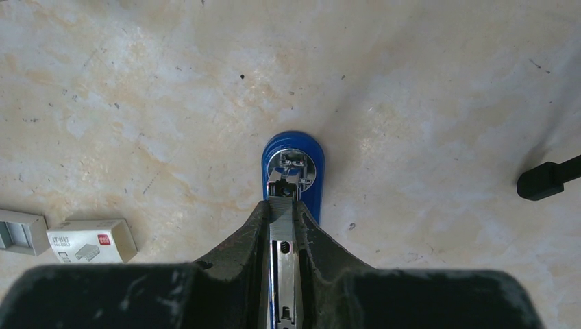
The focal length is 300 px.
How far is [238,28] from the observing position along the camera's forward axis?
155 millimetres

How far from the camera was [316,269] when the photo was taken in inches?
2.71

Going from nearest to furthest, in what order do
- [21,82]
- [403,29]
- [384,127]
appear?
[403,29] → [384,127] → [21,82]

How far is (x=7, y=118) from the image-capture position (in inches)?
7.76

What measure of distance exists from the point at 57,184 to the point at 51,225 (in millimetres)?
43

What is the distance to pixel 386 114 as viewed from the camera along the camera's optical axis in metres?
0.161

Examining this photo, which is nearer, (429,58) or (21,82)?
(429,58)

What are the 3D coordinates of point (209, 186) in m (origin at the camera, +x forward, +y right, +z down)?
(0.195, -0.053, 0.013)

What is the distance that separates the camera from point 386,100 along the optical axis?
6.23 inches

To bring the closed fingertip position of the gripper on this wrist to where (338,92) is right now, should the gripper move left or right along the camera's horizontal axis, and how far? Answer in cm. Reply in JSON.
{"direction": "right", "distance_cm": 3.0}

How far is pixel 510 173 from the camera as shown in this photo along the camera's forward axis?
164mm

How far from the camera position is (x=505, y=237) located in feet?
0.591

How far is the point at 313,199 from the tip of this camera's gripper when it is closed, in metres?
0.035

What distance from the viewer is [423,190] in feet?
0.576

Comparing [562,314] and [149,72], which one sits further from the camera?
[562,314]

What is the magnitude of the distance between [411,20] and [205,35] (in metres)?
0.106

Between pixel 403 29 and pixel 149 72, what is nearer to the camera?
pixel 403 29

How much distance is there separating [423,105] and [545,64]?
0.057 meters

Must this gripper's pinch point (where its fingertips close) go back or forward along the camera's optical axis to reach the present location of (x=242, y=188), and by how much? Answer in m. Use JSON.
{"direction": "forward", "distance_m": 0.044}

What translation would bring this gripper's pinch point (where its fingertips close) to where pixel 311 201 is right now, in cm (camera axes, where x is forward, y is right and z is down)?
(3.0, 1.6, 0.0)

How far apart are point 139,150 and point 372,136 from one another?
0.147 meters

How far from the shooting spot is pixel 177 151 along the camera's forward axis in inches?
7.43

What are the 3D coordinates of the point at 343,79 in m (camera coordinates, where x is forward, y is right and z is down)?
(0.157, 0.028, -0.046)

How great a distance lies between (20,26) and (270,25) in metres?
0.149

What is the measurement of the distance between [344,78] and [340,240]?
0.342 feet

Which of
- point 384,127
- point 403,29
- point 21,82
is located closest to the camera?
point 403,29

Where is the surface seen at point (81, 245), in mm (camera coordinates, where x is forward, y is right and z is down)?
(211, -151, 57)
